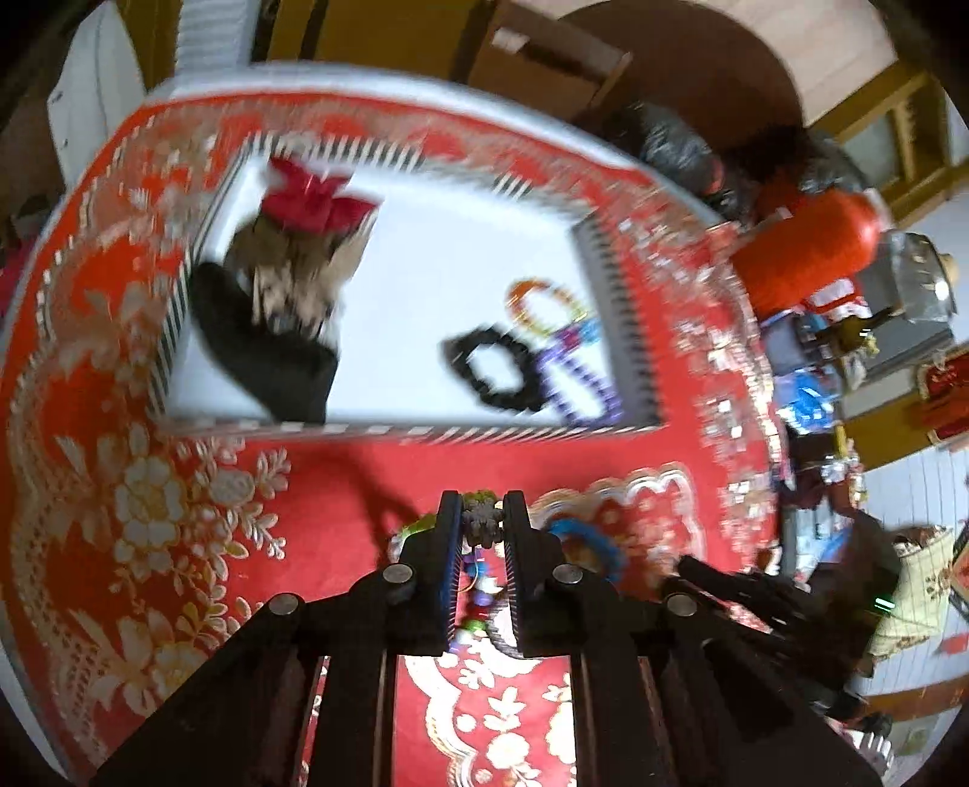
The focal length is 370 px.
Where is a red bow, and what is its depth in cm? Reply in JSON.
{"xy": [304, 203], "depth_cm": 17.9}
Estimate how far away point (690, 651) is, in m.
0.050
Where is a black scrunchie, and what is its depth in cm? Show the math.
Location: (459, 348)
Opposite edges: (467, 333), (538, 411)
Apparent size = √((538 − 467)² + (411 − 333)²) = 105 px
True size ≈ 6.9 cm
Distance = focal length × true size ÷ apparent size = 370 × 6.9 ÷ 105 = 24.3 cm
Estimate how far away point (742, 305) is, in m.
0.434
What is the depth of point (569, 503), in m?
0.242
